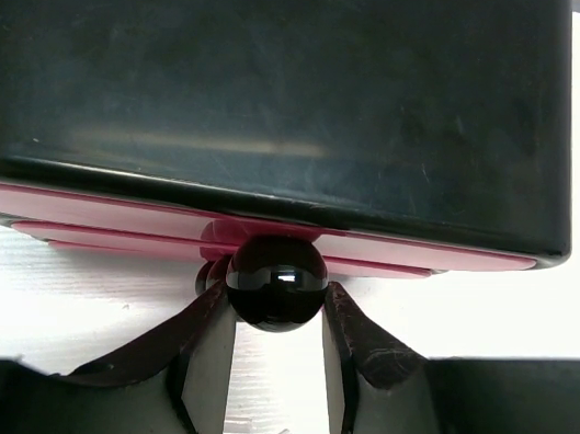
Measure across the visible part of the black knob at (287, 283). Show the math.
Actual span ≈ 3.0 cm
Edge pixels: (227, 283), (327, 283)
Span in pixels = 327 − 227 = 100 px
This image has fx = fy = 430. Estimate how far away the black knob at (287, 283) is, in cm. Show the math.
Distance = focal length × actual span ÷ span in pixels = 430 × 3.0 ÷ 100 = 12.9 cm
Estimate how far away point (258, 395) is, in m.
0.28
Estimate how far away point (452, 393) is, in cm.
3.6
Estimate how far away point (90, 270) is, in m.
0.25
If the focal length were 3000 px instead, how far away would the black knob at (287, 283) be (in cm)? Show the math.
Distance = focal length × actual span ÷ span in pixels = 3000 × 3.0 ÷ 100 = 90.0 cm
